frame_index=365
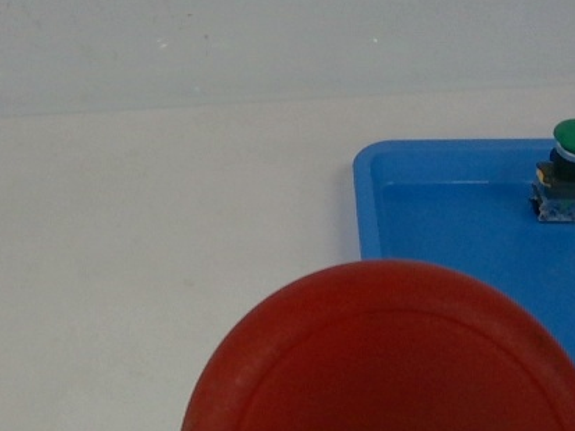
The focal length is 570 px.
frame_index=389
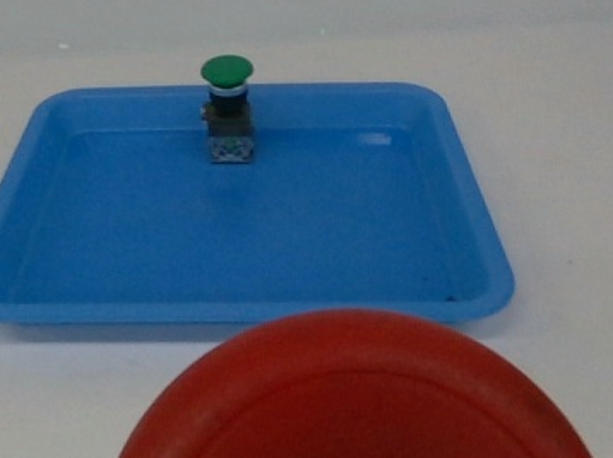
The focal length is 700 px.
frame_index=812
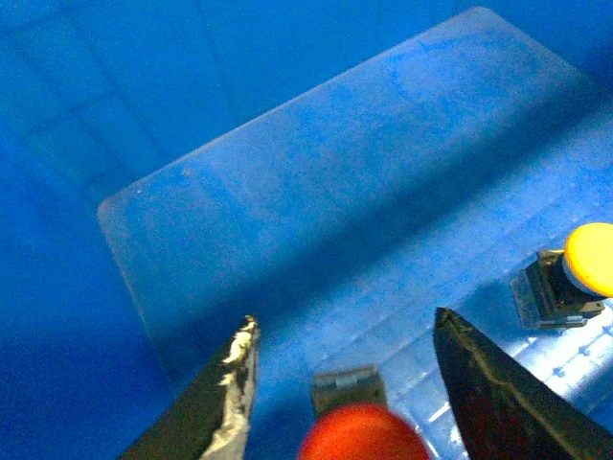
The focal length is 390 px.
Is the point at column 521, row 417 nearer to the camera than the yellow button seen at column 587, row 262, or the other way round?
The point at column 521, row 417
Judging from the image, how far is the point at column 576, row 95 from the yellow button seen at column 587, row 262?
21.3 cm
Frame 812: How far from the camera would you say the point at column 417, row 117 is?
31.1 cm
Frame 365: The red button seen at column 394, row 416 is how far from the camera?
7.0 cm
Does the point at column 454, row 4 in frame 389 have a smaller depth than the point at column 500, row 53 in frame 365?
No
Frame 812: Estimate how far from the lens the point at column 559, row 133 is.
30.1 cm
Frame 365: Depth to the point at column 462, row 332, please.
7.3 cm
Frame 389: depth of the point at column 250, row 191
50.2 cm
